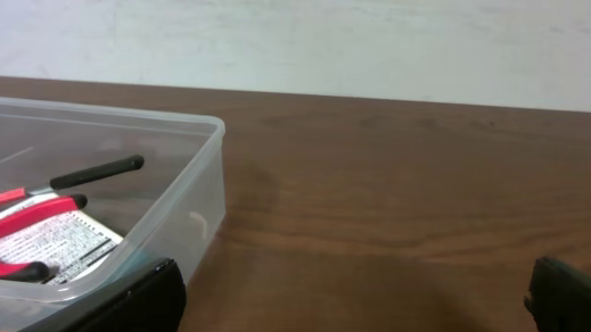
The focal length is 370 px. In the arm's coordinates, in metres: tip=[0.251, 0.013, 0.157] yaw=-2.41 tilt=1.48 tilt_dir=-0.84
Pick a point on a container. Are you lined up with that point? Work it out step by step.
Container: at (156, 204)
Going straight down, the gripper lands: below the image
Error right in the image ≈ -0.119 m
Error up in the image ≈ 0.113 m
Image right, in the arm's axes = (cos(yaw), sin(yaw)) = (cos(-2.41), sin(-2.41)) = (-0.744, -0.668)
Image up, in the arm's axes = (-sin(yaw), cos(yaw)) = (0.668, -0.744)
Move = error right * image right + error up * image up = -0.119 * (-0.744, -0.668) + 0.113 * (0.668, -0.744) = (0.164, -0.005) m
Goal = tip + move = (0.251, 0.013) + (0.164, -0.005) = (0.415, 0.008) m
Length of the move = sqrt(0.164^2 + (-0.005)^2) = 0.164 m
Lined up (within 0.02 m)? 0.164 >= 0.02, so no
